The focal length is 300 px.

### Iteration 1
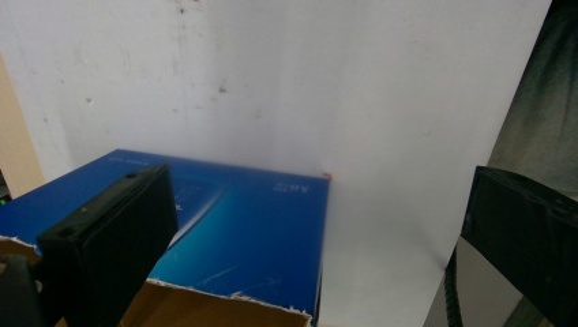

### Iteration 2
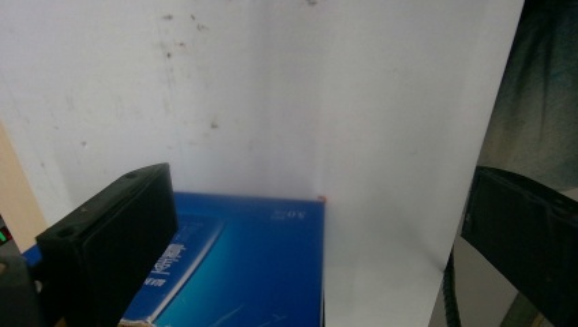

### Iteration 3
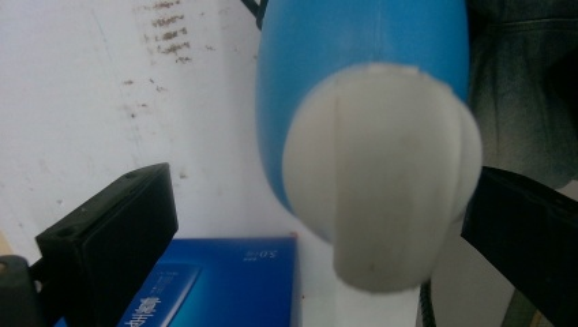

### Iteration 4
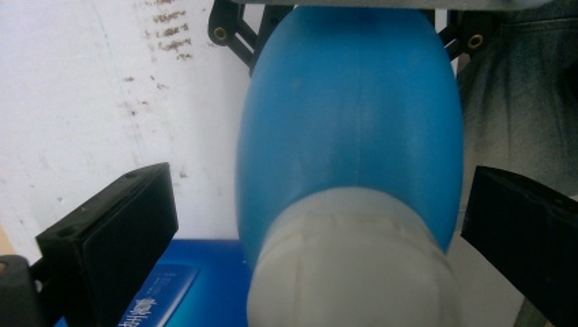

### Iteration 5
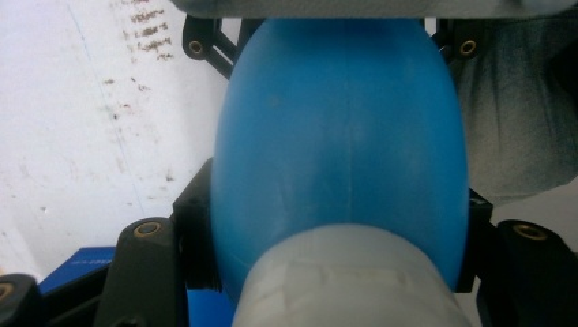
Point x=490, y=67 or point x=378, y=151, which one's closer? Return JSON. {"result": "point x=378, y=151"}
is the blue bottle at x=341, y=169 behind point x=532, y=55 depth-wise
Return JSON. {"result": false}
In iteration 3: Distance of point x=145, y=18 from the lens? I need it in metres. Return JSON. {"result_m": 0.254}
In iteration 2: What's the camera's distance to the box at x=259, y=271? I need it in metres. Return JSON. {"result_m": 0.227}
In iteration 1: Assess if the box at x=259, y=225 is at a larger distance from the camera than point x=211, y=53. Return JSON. {"result": false}
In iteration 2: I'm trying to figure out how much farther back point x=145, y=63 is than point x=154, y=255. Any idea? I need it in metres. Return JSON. {"result_m": 0.195}
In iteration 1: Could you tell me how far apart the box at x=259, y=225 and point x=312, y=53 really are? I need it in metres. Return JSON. {"result_m": 0.154}
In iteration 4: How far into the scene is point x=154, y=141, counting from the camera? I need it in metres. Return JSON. {"result_m": 0.294}
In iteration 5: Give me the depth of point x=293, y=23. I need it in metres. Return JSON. {"result_m": 0.069}
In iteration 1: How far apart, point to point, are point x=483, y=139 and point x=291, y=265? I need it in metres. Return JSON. {"result_m": 0.209}
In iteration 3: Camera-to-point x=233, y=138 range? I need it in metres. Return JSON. {"result_m": 0.292}
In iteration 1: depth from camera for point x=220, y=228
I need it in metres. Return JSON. {"result_m": 0.222}
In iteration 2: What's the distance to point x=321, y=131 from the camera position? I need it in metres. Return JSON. {"result_m": 0.287}
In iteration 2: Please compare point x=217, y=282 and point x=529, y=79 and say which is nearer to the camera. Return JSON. {"result": "point x=217, y=282"}
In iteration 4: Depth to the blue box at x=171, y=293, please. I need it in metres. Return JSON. {"result_m": 0.262}
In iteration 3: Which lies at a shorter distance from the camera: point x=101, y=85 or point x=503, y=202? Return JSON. {"result": "point x=503, y=202"}
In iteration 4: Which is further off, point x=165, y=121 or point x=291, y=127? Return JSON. {"result": "point x=165, y=121"}
